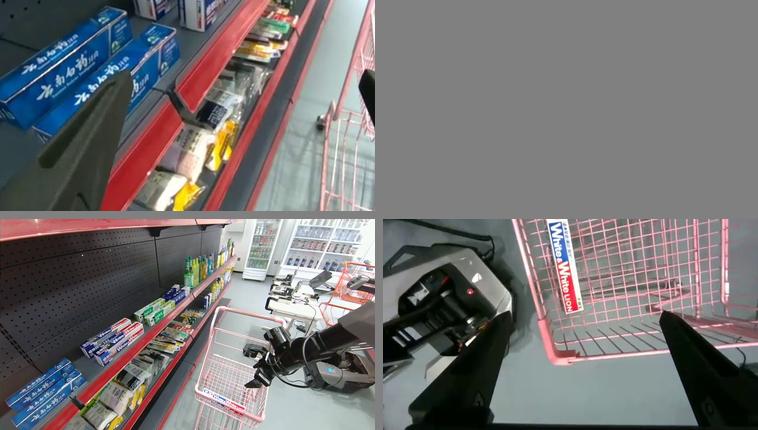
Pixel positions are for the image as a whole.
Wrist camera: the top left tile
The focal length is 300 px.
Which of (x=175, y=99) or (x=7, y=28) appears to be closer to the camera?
(x=175, y=99)

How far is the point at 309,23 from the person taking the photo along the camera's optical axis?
1.694m

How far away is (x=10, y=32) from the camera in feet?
1.637

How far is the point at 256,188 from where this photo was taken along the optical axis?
1.126 m

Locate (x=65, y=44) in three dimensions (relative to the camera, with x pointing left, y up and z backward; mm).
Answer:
(138, 71, -363)

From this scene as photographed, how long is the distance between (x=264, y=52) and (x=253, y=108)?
0.258 metres

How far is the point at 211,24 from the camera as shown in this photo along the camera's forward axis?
443 millimetres

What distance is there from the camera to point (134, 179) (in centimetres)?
31.3

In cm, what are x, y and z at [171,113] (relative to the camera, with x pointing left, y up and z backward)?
(1.6, -0.9, -34.9)

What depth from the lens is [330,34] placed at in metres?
1.868

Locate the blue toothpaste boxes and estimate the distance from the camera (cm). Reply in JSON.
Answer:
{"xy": [72, 72], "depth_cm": 36.1}

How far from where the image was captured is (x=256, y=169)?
3.781ft

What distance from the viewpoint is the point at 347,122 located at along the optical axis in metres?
1.397

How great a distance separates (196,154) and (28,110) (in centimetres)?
43.6

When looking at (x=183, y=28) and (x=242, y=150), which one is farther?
(x=242, y=150)

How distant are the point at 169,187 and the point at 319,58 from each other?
4.609ft

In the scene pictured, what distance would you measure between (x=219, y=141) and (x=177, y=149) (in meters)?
0.105
